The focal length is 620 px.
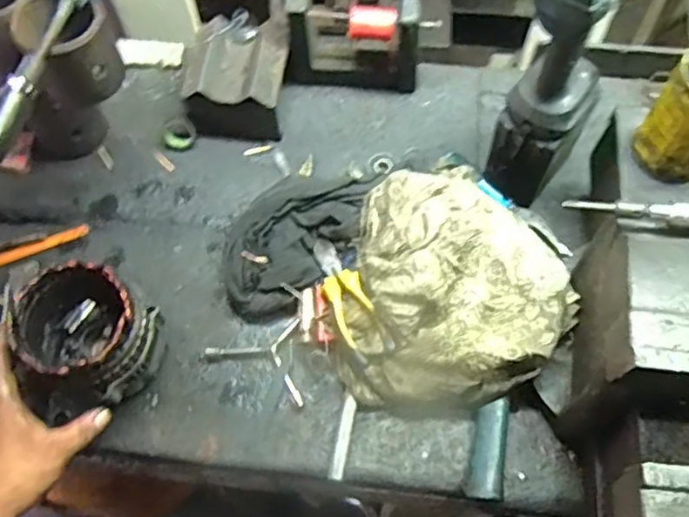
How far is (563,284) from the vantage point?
660 mm

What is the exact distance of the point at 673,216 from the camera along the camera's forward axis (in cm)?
54.4

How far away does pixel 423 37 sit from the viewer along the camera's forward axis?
109.9cm

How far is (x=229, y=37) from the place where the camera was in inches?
32.15

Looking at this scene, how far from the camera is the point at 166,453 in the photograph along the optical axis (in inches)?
26.66

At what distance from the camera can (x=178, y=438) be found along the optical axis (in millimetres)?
687

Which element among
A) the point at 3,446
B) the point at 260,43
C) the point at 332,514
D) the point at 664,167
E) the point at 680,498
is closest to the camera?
the point at 680,498

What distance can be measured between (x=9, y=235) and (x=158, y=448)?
0.341 m

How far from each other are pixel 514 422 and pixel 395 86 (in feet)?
1.589

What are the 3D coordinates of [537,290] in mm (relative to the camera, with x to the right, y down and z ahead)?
(203, 34, 651)

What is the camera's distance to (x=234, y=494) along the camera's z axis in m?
1.342

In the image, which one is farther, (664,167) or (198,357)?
(198,357)

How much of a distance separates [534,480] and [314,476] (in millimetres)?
234

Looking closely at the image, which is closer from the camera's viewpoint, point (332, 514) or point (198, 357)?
point (198, 357)

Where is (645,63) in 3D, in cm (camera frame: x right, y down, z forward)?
(40.2, -25.9, 85.0)

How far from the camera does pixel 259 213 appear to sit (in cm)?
73.6

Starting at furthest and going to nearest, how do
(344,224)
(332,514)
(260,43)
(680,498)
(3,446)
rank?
(332,514) > (260,43) > (344,224) > (3,446) > (680,498)

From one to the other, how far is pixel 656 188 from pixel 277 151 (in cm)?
46.6

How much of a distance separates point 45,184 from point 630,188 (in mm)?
713

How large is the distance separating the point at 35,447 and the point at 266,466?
23.3 centimetres

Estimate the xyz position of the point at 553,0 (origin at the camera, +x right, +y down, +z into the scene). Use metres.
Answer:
(0.173, -0.212, 0.530)

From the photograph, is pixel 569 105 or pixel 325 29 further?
pixel 325 29

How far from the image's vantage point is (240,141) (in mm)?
847
